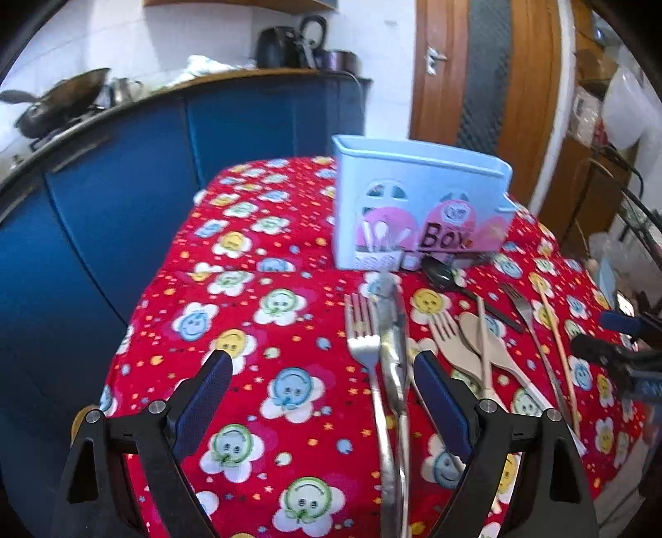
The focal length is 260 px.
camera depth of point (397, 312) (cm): 18.3
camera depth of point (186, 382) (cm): 8.0
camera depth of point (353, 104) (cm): 116.5
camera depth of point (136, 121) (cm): 35.9
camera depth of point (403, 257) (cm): 22.5
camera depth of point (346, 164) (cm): 17.3
